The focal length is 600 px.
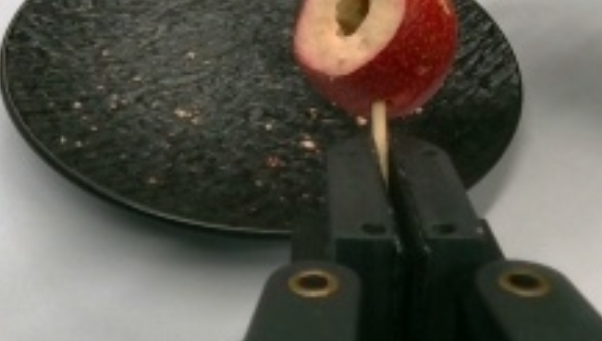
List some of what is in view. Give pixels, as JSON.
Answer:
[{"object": "thin wooden skewer", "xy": [378, 134]}]

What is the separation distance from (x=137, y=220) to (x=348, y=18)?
0.13 m

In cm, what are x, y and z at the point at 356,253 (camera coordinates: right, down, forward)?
(0.7, 1.1, 7.9)

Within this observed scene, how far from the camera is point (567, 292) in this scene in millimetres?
67

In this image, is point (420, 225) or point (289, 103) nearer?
point (420, 225)

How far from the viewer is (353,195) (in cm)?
8.8

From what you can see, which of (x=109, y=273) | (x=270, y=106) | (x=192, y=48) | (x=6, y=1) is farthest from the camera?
(x=6, y=1)

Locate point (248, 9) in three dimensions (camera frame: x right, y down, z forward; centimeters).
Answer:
(-2.5, -7.6, 28.5)

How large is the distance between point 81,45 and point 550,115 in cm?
20.5

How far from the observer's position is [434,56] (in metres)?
0.10

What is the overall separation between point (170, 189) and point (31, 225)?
5.0 centimetres

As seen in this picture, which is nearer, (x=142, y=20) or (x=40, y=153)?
(x=40, y=153)

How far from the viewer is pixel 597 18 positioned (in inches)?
13.12

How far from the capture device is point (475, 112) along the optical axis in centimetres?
23.6

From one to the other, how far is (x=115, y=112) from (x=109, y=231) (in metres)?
0.05

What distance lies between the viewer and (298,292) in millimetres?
70

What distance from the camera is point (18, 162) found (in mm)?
221

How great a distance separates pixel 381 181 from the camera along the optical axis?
0.09m
